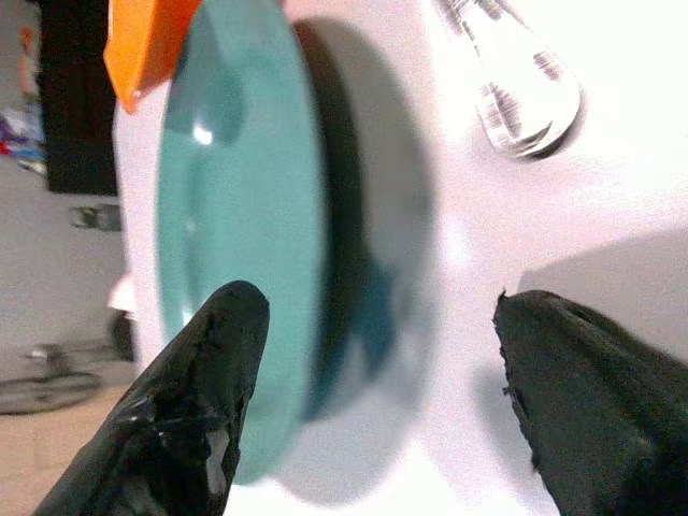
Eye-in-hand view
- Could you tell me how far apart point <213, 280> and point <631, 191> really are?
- 0.225 m.
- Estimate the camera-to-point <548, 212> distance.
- 0.096 m.
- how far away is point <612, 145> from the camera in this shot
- 0.082 m.
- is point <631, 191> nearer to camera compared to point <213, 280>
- Yes.
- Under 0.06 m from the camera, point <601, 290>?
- No.
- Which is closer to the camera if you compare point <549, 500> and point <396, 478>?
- Point <549, 500>.
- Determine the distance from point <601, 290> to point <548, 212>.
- 0.020 m.
